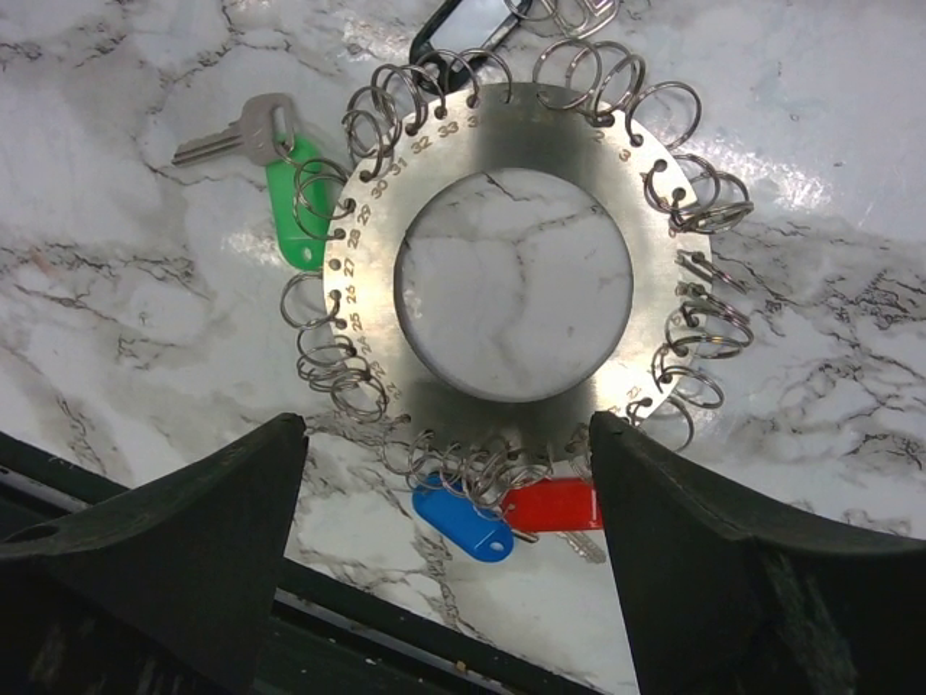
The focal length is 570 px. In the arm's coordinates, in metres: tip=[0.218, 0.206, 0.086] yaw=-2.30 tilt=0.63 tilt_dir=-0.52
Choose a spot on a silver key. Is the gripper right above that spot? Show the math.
Silver key: pixel (252, 136)
Where the gripper would land: (480, 353)
Error right in the image ≈ -0.083 m
Error up in the image ≈ 0.081 m
Image right, in the arm's axes = (cos(yaw), sin(yaw)) = (cos(-2.30), sin(-2.30)) = (-0.666, -0.746)
Image up, in the arm's axes = (-sin(yaw), cos(yaw)) = (0.746, -0.666)
Move = error right × image right + error up × image up = -0.083 × (-0.666, -0.746) + 0.081 × (0.746, -0.666) = (0.116, 0.008) m
New position = tip + move = (0.218, 0.206) + (0.116, 0.008) = (0.334, 0.214) m
Distance to move = √(0.116² + 0.008²) = 0.116 m
Lined up (within 0.02 m)? 0.116 ≥ 0.02, so no
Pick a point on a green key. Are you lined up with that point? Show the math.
Green key: pixel (304, 252)
Where the gripper would land: (480, 353)
Error right in the image ≈ -0.067 m
Error up in the image ≈ 0.038 m
Image right, in the arm's axes = (cos(yaw), sin(yaw)) = (cos(-2.30), sin(-2.30)) = (-0.666, -0.746)
Image up, in the arm's axes = (-sin(yaw), cos(yaw)) = (0.746, -0.666)
Move = error right × image right + error up × image up = -0.067 × (-0.666, -0.746) + 0.038 × (0.746, -0.666) = (0.073, 0.025) m
New position = tip + move = (0.218, 0.206) + (0.073, 0.025) = (0.291, 0.231) m
Distance to move = √(0.073² + 0.025²) = 0.077 m
Lined up (within 0.02 m)? 0.077 ≥ 0.02, so no
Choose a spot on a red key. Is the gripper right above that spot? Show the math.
Red key: pixel (565, 503)
Where the gripper would land: (480, 353)
Error right in the image ≈ 0.034 m
Error up in the image ≈ -0.061 m
Image right, in the arm's axes = (cos(yaw), sin(yaw)) = (cos(-2.30), sin(-2.30)) = (-0.666, -0.746)
Image up, in the arm's axes = (-sin(yaw), cos(yaw)) = (0.746, -0.666)
Move = error right × image right + error up × image up = 0.034 × (-0.666, -0.746) + (-0.061) × (0.746, -0.666) = (-0.068, 0.015) m
New position = tip + move = (0.218, 0.206) + (-0.068, 0.015) = (0.150, 0.221) m
Distance to move = √((-0.068)² + 0.015²) = 0.070 m
Lined up (within 0.02 m)? 0.070 ≥ 0.02, so no
